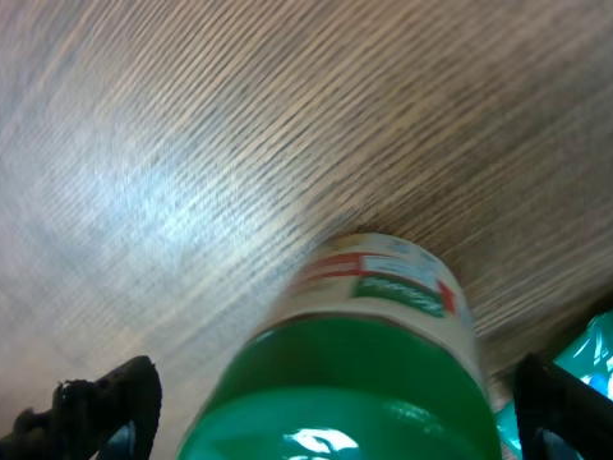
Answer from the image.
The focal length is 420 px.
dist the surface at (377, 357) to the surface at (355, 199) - 78 millimeters
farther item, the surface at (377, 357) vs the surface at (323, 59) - the surface at (323, 59)
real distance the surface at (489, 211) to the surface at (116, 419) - 117 millimeters
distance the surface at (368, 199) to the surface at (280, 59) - 55 millimeters
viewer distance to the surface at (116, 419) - 79 millimeters
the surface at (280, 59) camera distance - 137 millimeters
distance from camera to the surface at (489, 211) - 133 millimeters
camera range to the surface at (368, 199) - 143 millimeters
